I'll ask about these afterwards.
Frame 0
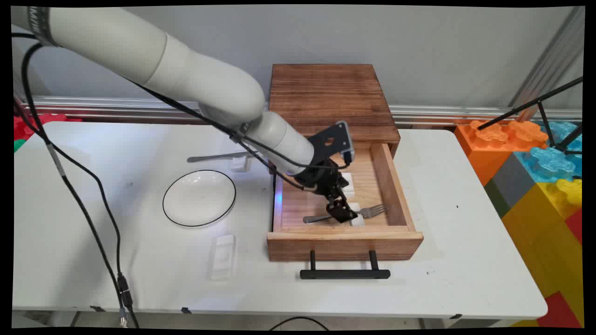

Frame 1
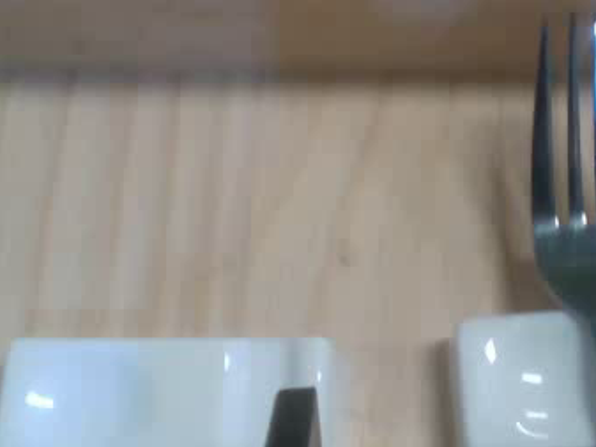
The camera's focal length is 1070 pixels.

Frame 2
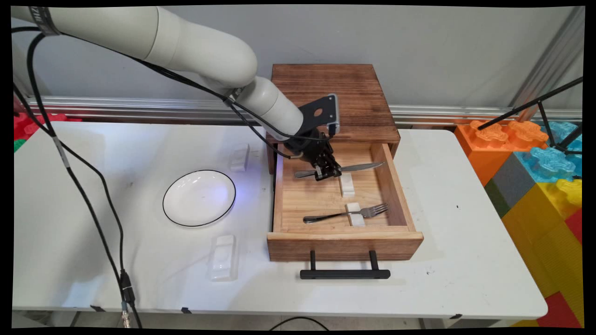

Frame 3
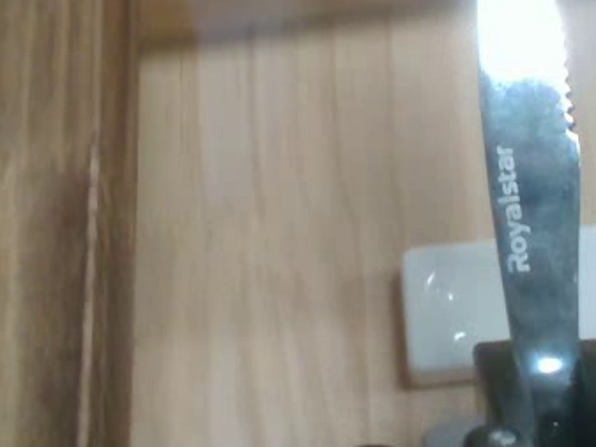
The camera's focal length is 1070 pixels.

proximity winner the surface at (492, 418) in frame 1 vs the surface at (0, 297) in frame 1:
the surface at (492, 418) in frame 1
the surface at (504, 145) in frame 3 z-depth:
16.7 centimeters
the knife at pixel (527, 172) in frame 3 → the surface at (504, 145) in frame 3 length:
0.6 centimeters
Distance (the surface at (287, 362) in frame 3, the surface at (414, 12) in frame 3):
10.3 centimeters
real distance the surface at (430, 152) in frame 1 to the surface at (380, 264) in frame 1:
3.2 centimeters
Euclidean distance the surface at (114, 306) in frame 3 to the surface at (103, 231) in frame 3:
1.2 centimeters
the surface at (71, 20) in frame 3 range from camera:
19.0 centimeters
